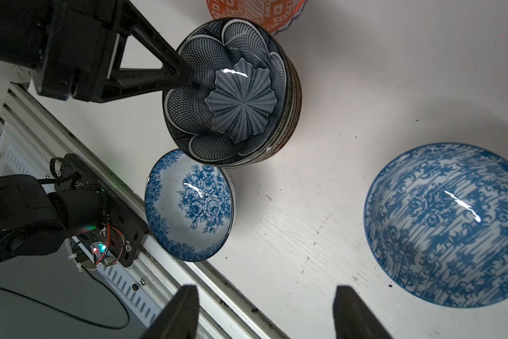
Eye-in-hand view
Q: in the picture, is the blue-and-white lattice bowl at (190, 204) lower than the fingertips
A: no
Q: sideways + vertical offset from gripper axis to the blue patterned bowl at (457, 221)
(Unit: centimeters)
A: 17.5 right, 6.7 down
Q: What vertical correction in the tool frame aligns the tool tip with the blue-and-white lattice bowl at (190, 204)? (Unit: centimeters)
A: 11.7 down
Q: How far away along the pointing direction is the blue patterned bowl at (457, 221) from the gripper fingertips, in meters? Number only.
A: 0.120
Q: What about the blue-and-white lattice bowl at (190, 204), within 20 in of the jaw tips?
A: yes
